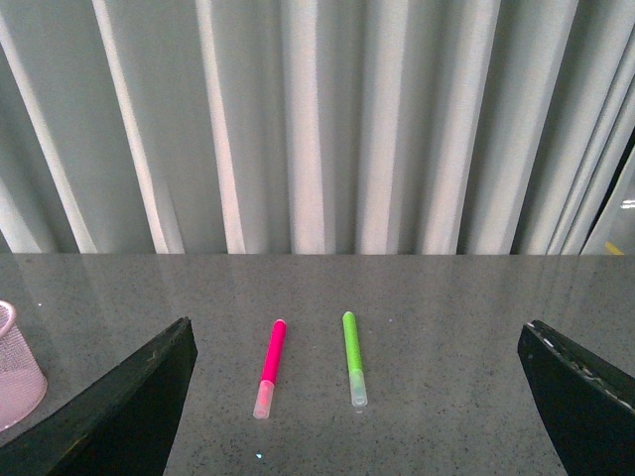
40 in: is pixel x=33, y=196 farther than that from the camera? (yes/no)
No.
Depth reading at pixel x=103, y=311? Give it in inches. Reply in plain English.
Along the camera's viewing axis, pixel x=103, y=311 is 21.4 in out.
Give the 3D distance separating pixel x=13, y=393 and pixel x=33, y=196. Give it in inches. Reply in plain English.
From pixel x=13, y=393 to pixel x=33, y=196 it is 15.8 in.
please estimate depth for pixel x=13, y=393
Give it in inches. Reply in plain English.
By my estimate, pixel x=13, y=393 is 14.8 in from the camera.
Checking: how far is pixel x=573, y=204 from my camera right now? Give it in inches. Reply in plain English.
The depth of pixel x=573, y=204 is 23.8 in.
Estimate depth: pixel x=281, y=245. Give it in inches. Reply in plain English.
From where the picture was taken, pixel x=281, y=245 is about 28.4 in away.
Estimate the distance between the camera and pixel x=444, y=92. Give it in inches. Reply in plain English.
Pixel x=444, y=92 appears at a camera distance of 21.9 in.
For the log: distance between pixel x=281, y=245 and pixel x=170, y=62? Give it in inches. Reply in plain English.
The vector from pixel x=281, y=245 to pixel x=170, y=62 has a length of 13.4 in.
